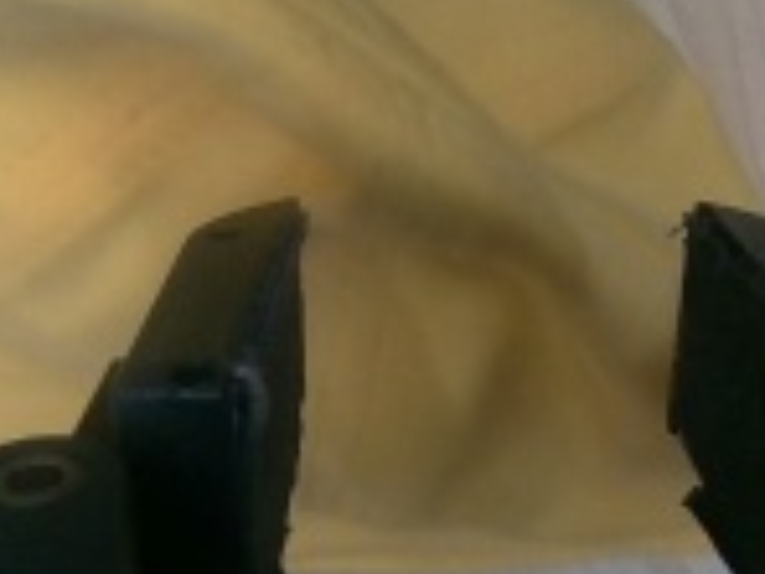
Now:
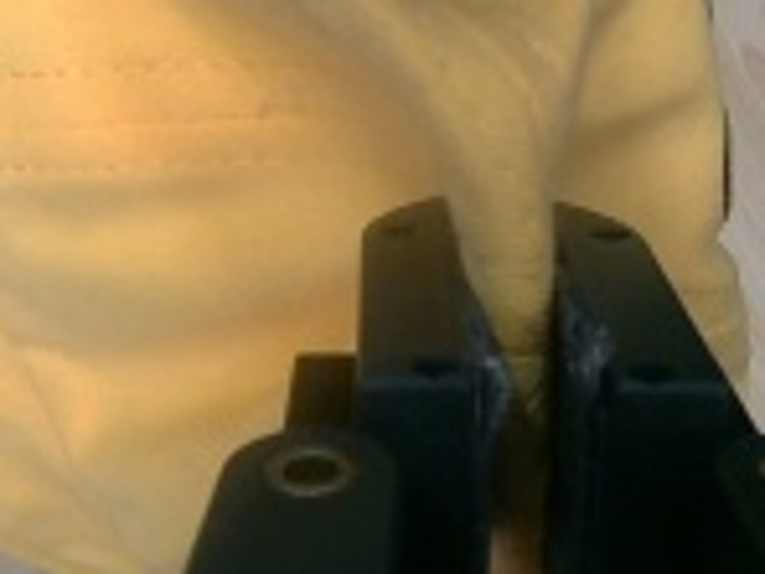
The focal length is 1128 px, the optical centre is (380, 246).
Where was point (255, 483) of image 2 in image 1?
on the gripper
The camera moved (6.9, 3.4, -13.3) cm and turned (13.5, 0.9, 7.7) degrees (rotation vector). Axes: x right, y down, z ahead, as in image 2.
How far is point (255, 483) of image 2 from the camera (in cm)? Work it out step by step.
In image 1: it moves with the camera, so can't triangulate
Depth ≈ 7.1 cm
